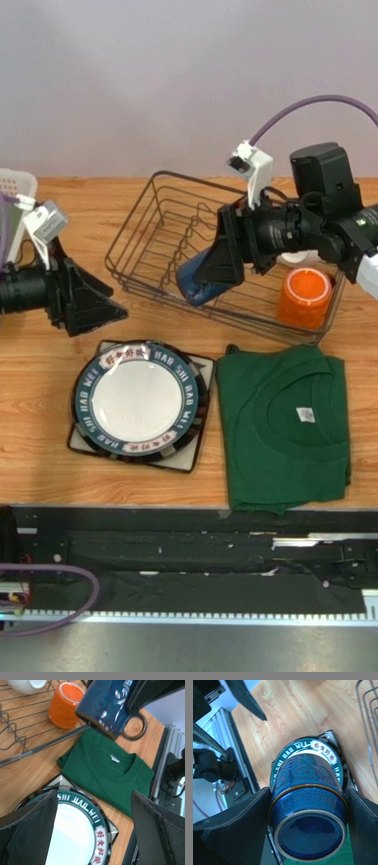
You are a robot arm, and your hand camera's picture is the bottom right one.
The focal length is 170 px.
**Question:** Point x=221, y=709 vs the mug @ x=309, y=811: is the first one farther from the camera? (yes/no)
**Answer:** yes

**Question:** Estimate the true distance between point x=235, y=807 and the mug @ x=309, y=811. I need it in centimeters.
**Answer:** approximately 4.4 centimeters

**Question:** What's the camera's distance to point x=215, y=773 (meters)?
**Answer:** approximately 0.529 meters

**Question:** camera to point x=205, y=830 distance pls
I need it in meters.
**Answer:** approximately 0.059 meters

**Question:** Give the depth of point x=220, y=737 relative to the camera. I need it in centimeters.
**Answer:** approximately 71.6 centimeters

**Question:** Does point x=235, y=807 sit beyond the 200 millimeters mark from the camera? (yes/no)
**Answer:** no

